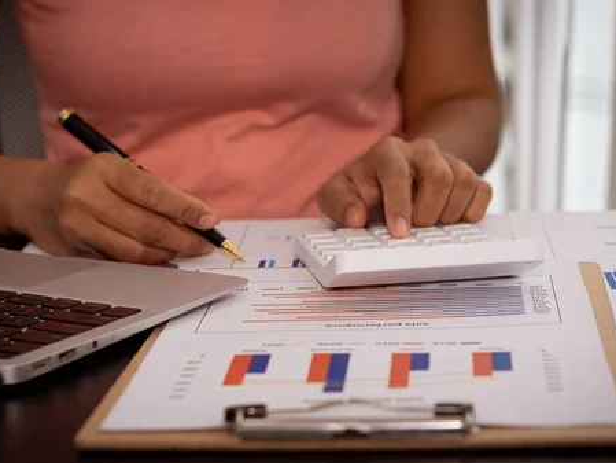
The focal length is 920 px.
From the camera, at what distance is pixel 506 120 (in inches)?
69.8

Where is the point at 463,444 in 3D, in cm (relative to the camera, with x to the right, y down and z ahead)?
(7, 10, 42)

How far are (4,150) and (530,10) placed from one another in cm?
98

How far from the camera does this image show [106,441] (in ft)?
1.43

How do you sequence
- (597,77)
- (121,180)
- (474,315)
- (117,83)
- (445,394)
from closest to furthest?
1. (445,394)
2. (474,315)
3. (121,180)
4. (117,83)
5. (597,77)

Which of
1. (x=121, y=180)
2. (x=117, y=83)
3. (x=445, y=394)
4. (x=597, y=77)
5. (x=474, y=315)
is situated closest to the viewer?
(x=445, y=394)

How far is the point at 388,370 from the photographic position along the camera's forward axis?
0.50 metres

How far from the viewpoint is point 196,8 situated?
3.20 feet

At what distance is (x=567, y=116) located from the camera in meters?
1.65

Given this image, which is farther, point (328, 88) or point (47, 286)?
point (328, 88)

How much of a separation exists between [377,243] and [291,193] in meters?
0.35

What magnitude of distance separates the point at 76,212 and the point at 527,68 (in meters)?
1.14

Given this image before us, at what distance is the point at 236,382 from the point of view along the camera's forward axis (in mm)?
497

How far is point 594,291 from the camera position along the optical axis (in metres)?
0.61

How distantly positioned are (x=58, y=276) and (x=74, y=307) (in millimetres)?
83

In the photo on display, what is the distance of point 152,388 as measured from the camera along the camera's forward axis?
0.49 metres

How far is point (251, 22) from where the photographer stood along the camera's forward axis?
99cm

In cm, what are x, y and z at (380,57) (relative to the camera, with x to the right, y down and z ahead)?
(8, -20, 104)

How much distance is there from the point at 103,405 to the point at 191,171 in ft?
1.84

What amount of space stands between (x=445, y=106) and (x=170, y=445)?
735 mm

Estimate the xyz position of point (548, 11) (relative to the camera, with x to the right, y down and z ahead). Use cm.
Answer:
(42, -38, 159)

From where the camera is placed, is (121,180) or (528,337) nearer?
(528,337)

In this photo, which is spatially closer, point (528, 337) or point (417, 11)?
point (528, 337)
